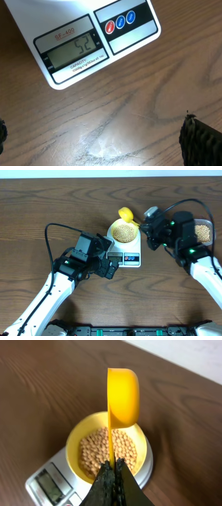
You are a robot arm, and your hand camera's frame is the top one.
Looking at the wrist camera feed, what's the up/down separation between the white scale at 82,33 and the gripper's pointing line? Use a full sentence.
Aligning the fingers with the white scale at 82,33, as seen in the wrist camera, takes a vertical move of 1.0 centimetres up.
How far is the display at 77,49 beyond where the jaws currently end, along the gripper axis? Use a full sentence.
Along the tool axis, the display at 77,49 sits beyond the tool tip by 12.1 centimetres.
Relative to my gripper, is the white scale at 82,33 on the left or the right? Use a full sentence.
To line up with the white scale at 82,33, the gripper must shift left.
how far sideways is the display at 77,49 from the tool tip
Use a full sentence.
Lining my fingers up with the display at 77,49 takes a sideways move of 2.0 centimetres left.
